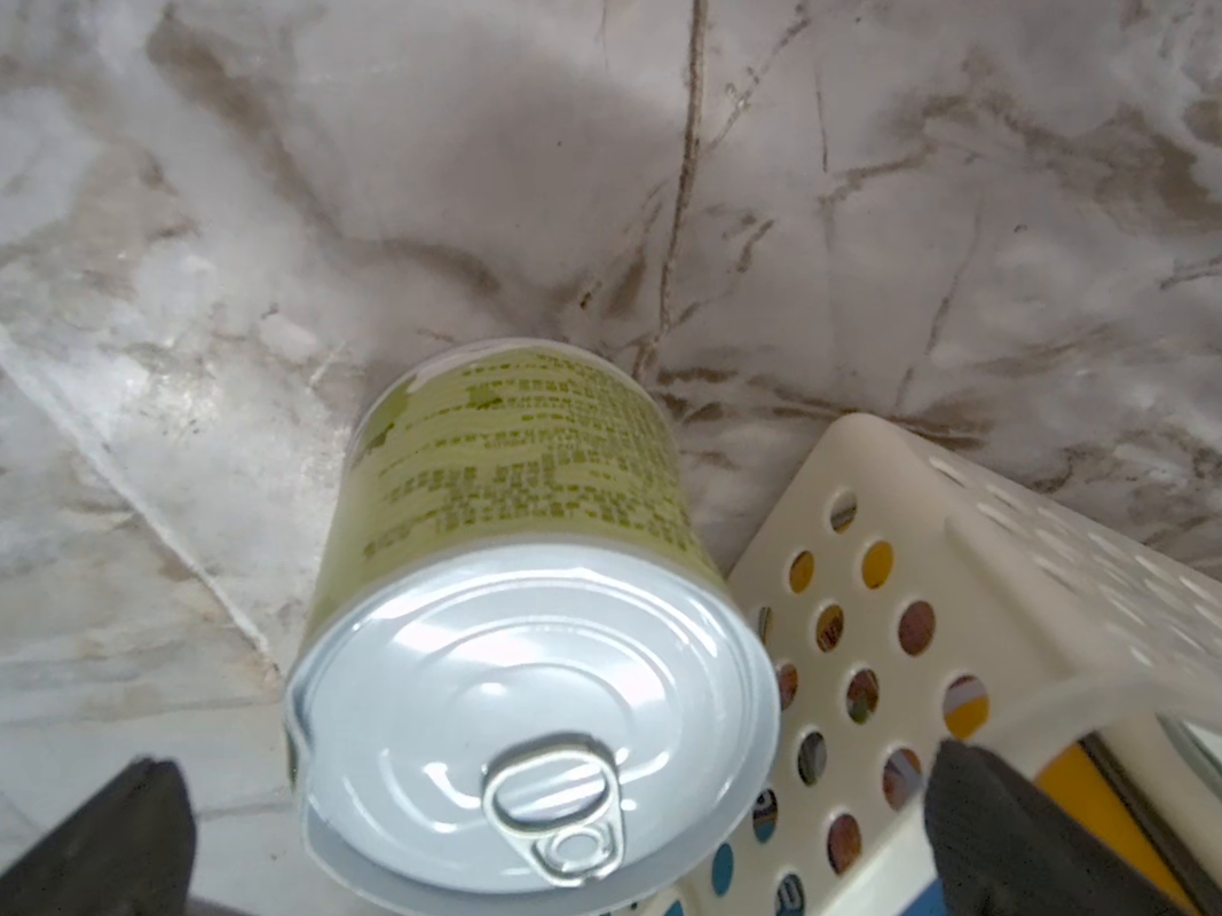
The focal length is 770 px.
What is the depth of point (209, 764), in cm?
19.2
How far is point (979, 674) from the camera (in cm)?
10.3
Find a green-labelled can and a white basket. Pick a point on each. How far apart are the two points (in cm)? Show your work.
Green-labelled can: at (530, 709), depth: about 11.1 cm
White basket: at (1095, 637), depth: about 9.8 cm
Offset across the image: about 7.4 cm
Depth offset = 11.1 - 9.8 = 1.3 cm
Total distance = sqrt(offset across the image^2 + depth offset^2) = sqrt(7.4^2 + 1.3^2) = 7.5 cm
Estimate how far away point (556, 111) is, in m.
0.135
